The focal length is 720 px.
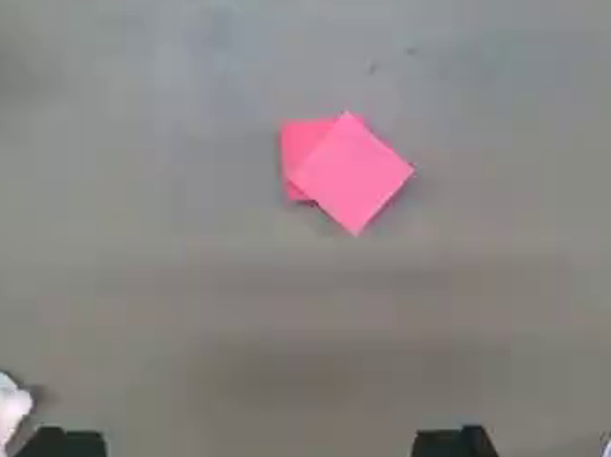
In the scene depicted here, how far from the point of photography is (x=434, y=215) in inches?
23.60

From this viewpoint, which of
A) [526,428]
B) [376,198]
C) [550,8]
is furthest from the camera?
[526,428]

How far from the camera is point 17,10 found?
0.576 metres

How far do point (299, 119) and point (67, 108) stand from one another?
19.0 cm

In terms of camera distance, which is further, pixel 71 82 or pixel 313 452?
pixel 313 452

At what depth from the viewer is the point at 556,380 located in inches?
24.41

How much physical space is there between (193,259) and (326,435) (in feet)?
0.630

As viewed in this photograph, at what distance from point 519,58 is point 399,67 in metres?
0.099

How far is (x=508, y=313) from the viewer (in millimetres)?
611

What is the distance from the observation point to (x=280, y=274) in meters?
0.606

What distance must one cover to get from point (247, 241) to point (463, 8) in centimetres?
26.1

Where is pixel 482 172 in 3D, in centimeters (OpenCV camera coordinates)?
(14.7, -4.6, 59.5)

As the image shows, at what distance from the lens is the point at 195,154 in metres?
0.592

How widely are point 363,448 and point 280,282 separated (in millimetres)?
165

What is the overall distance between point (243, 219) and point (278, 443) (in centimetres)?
19.9

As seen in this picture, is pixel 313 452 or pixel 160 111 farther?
pixel 313 452

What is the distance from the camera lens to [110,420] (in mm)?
623

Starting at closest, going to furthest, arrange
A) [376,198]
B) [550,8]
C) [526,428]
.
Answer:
[376,198] < [550,8] < [526,428]

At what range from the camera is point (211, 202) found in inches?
23.53

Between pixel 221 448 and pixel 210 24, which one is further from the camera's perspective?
pixel 221 448

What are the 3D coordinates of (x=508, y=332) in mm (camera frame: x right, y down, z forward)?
(174, 89, 614)

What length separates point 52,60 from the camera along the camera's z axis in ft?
1.907

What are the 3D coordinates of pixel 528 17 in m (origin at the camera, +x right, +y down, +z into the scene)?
(0.182, -0.172, 0.577)
